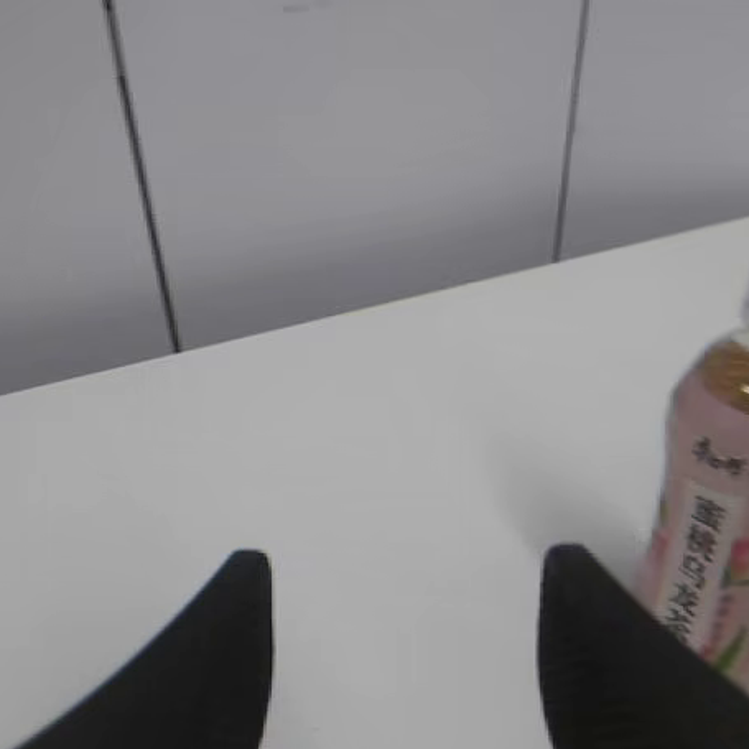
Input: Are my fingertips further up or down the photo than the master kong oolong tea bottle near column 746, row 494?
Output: Down.
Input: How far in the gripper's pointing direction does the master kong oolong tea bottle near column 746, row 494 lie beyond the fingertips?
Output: 16.3 centimetres.
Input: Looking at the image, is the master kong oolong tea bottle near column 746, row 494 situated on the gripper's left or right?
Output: Right.
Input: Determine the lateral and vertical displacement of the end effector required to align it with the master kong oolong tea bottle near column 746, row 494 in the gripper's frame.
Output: Right: 12.7 centimetres and down: 7.5 centimetres.
